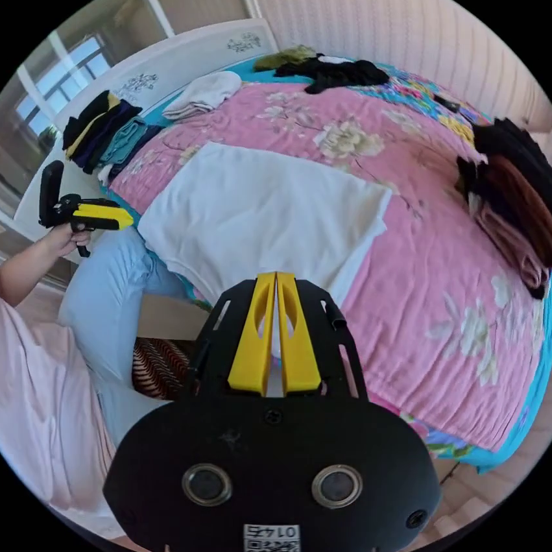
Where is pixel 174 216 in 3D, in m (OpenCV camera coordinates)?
(-0.249, -0.144, 0.392)

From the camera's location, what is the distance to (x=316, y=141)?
1.320 feet

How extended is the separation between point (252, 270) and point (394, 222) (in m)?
0.281

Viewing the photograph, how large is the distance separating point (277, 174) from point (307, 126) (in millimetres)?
243

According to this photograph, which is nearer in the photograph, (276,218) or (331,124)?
(276,218)

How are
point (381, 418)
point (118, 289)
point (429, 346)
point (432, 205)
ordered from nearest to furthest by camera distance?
point (381, 418)
point (429, 346)
point (432, 205)
point (118, 289)

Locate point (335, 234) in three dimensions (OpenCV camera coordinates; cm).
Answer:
(10.1, -7.1, 29.9)

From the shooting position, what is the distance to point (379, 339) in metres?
0.250

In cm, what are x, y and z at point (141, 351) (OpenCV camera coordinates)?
(-36.7, 20.5, 39.1)

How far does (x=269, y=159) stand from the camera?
38.9 cm

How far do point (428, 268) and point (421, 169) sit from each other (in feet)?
0.886

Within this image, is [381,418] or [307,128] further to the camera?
[307,128]

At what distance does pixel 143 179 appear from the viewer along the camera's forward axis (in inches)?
18.95

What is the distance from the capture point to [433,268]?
25.8cm

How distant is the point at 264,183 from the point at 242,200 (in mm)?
61

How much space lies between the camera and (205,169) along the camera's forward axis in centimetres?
41.7

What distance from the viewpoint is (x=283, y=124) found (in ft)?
1.468

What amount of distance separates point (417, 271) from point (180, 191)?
0.560 metres

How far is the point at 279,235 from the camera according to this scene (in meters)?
0.319

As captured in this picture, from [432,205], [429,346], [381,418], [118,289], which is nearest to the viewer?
[381,418]

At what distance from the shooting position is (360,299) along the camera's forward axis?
0.271 meters

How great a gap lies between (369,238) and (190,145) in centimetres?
61.5

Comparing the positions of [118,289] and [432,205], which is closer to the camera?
[432,205]
